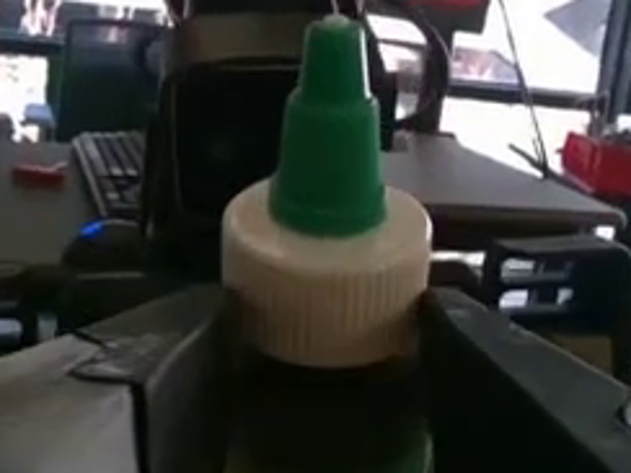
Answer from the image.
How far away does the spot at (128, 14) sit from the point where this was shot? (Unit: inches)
around 129.7 in
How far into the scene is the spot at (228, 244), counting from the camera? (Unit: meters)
around 0.105 m
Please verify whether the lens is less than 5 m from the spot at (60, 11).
yes
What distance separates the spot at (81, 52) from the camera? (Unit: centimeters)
around 295.0 cm
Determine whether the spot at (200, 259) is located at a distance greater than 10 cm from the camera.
yes
